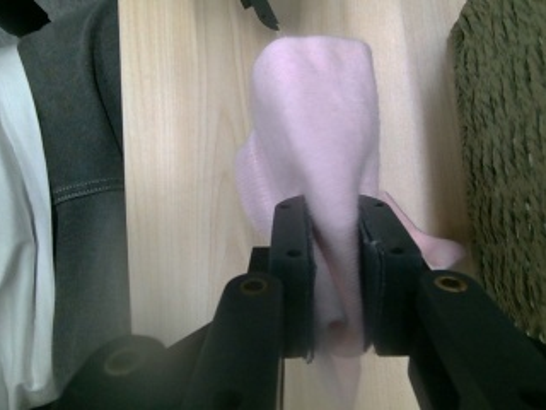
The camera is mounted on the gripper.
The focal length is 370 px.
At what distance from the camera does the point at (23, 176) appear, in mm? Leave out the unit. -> 323
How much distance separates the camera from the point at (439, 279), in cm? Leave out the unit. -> 7.1
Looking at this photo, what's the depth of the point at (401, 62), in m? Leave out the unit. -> 0.218
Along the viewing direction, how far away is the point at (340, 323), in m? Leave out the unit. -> 0.092
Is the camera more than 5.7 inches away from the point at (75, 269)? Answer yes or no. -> Yes.
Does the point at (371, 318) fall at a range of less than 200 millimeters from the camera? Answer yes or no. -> Yes.
